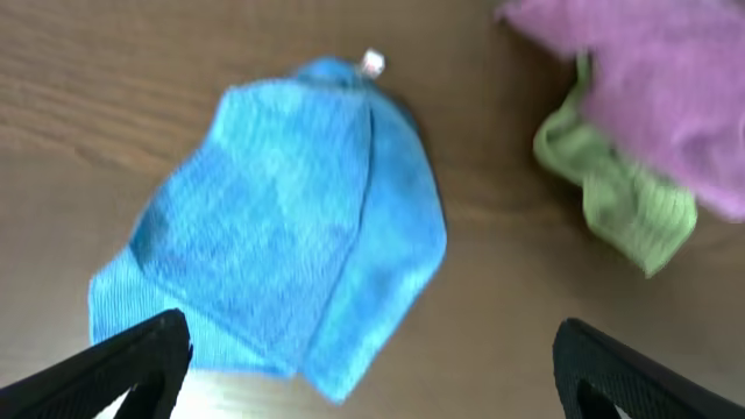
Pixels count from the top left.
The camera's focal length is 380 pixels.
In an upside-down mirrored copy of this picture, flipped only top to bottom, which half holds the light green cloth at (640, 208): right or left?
right

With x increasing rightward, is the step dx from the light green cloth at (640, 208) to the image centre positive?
no

